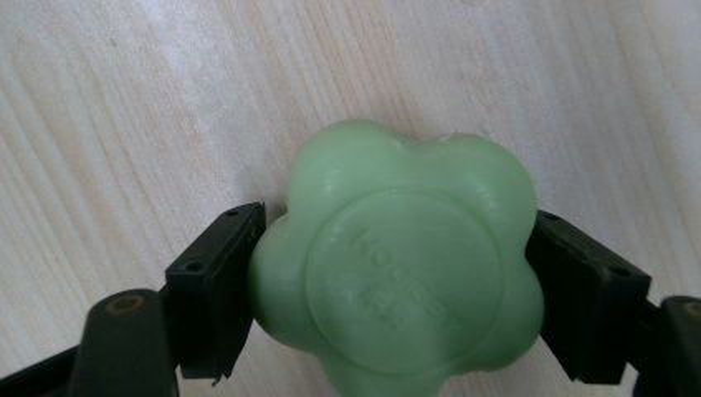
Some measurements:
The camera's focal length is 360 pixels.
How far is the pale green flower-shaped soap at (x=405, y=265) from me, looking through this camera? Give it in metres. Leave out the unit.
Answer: 0.060
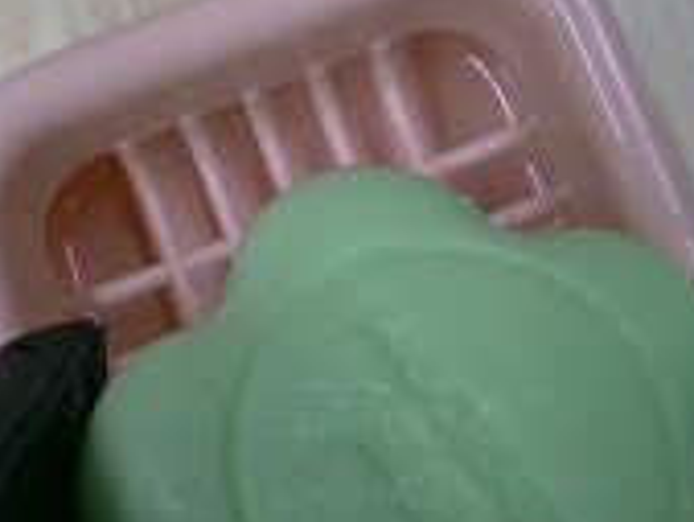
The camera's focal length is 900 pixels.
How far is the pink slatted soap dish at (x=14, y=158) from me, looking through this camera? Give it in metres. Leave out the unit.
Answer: 0.106
